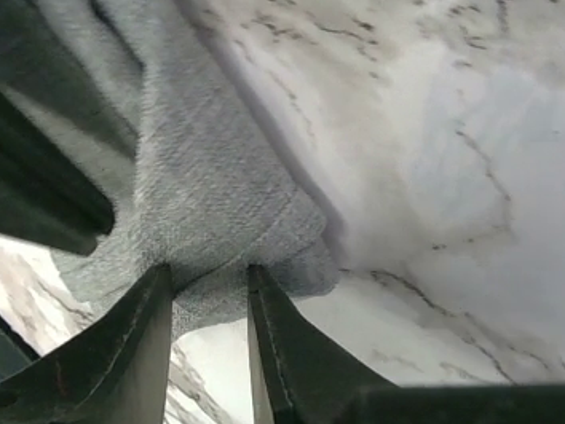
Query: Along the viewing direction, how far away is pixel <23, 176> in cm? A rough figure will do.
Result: 12 centimeters
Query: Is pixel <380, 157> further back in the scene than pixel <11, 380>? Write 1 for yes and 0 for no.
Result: 1
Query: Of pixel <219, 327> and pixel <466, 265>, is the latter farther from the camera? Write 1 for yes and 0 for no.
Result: 0
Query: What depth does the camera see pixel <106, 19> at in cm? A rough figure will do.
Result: 14 centimeters
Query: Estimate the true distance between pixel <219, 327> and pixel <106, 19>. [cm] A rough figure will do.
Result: 10 centimeters
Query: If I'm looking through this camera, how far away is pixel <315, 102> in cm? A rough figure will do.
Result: 13 centimeters
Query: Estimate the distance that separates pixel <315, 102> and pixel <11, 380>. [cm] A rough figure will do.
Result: 8 centimeters
